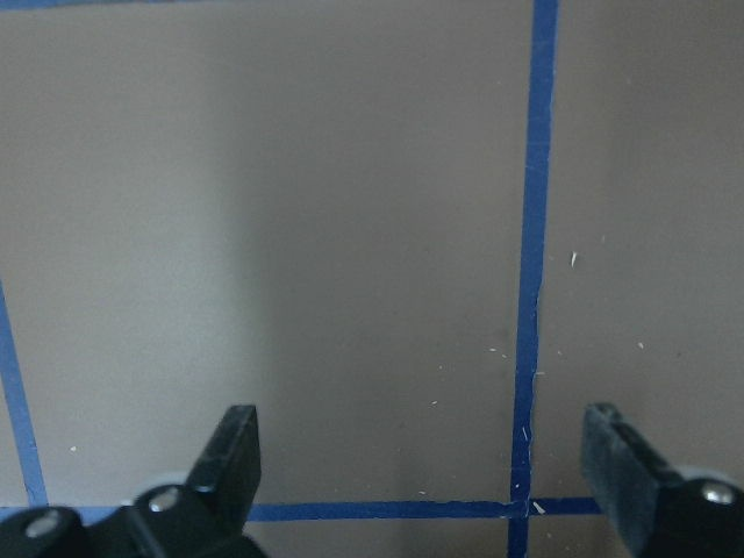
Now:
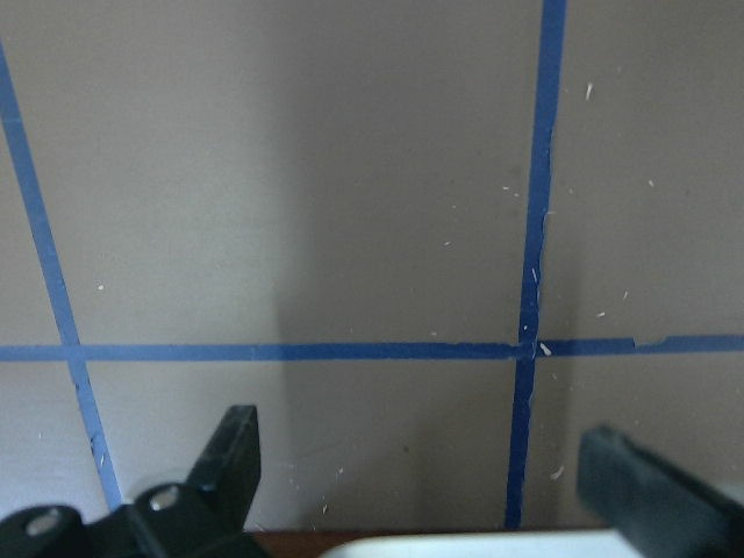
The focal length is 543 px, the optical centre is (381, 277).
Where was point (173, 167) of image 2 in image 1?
[154, 329]
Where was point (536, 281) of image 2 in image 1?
[527, 440]
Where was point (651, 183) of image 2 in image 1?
[639, 344]
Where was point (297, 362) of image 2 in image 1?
[278, 522]
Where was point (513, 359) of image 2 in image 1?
[505, 518]
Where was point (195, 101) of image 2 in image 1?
[178, 267]
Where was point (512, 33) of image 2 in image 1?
[494, 205]
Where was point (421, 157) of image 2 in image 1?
[406, 320]
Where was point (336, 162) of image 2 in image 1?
[320, 324]
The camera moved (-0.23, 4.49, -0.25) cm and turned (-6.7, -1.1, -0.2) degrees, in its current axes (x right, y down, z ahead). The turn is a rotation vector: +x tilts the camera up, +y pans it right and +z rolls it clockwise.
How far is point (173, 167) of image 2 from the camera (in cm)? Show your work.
Match in image 1: (154, 329)
Lens distortion: small
Without the rotation = (154, 329) rotated by (6.7, 1.1, 0.2) degrees = (167, 264)
Shift in y = 264 - 167 = 97 px
Pixels from centre = 264 - 277 = -13 px
Depth = (focal length * move down - pixels from centre * move ahead) / shift = (543 * 4.49 - (-13) * (-0.25)) / 97 = (2438.07 - 3.25) / 97 = 2434.82 / 97 = 25.1 cm
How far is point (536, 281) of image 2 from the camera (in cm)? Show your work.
Match in image 1: (527, 440)
Lens distortion: small
Without the rotation = (527, 440) rotated by (6.7, 1.1, 0.2) degrees = (534, 374)
Shift in y = 374 - 281 = 93 px
Pixels from centre = 374 - 277 = 97 px
Depth = (focal length * move down - pixels from centre * move ahead) / shift = (543 * 4.49 - 97 * (-0.25)) / 93 = (2438.07 - (-24.25)) / 93 = 2462.32 / 93 = 26.5 cm
